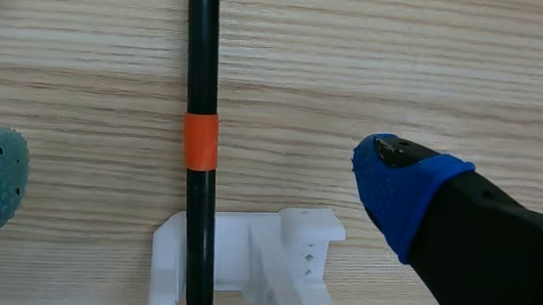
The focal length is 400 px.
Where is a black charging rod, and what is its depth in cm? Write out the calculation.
Location: (202, 25)
Edge pixels: (183, 121), (217, 122)
Apparent size = √((217 − 183)² + (122 − 121)²) = 34 px
Physical size ≈ 1.3 cm
Depth = focal length × physical size / apparent size = 400 × 1.3 / 34 = 15.3 cm
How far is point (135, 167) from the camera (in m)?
0.184
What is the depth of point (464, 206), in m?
0.076
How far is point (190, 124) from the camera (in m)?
0.151
